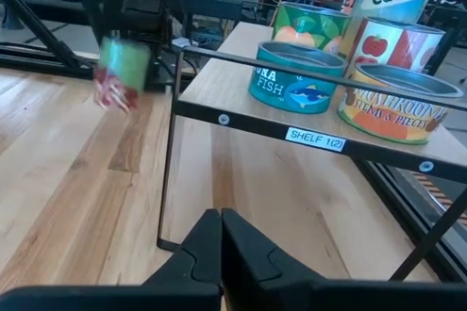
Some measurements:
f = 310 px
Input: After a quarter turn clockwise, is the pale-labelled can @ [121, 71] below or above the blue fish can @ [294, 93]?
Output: Above
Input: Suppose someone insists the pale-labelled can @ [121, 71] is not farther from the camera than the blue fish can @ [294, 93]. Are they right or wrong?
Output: Wrong
